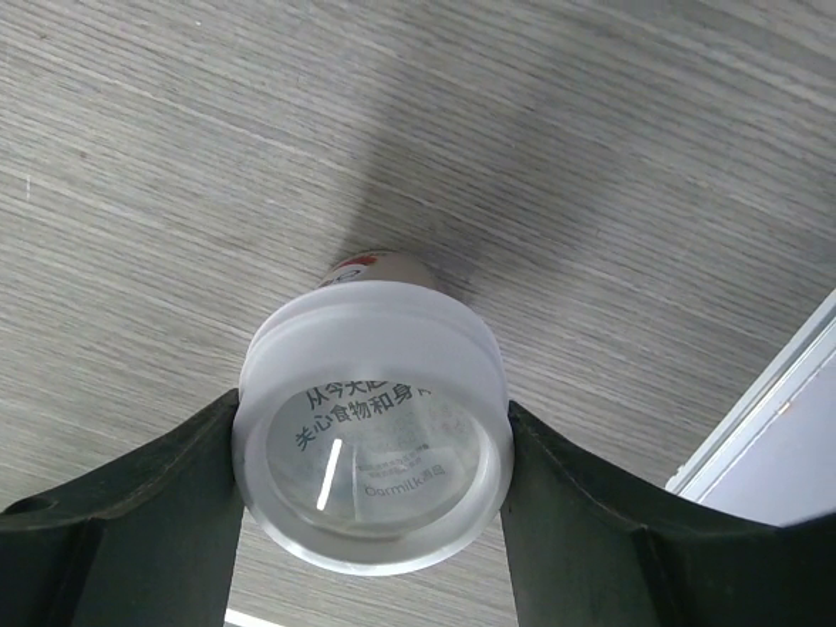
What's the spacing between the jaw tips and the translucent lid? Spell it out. twenty-three millimetres
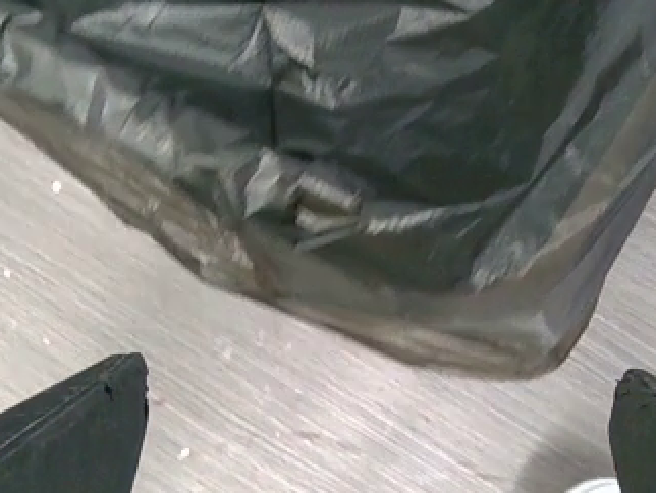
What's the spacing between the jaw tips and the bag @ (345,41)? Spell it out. eighty-two millimetres
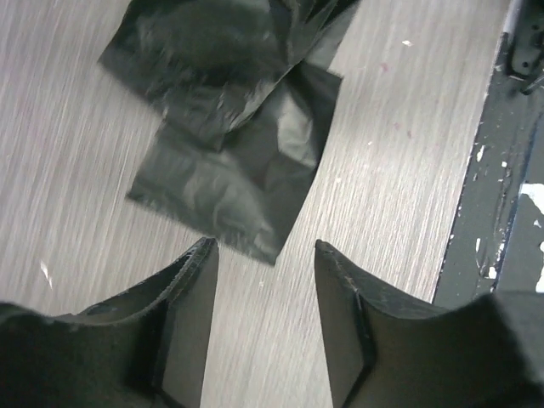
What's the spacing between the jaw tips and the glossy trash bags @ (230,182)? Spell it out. one hundred eighty-three millimetres
